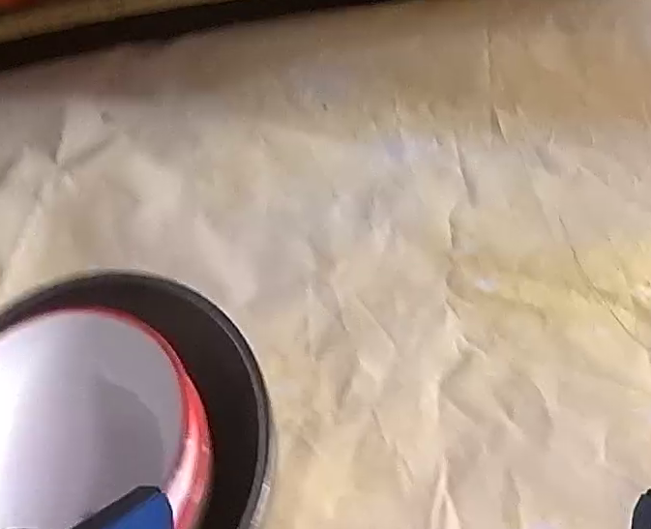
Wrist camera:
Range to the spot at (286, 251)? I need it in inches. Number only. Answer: 11.4
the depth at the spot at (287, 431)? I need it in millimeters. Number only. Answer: 238
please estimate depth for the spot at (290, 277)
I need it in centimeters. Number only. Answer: 28.1
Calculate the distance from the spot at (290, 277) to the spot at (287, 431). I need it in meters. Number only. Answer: 0.067
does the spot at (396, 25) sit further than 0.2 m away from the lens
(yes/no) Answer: Yes
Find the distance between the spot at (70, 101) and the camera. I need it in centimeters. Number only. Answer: 37.3
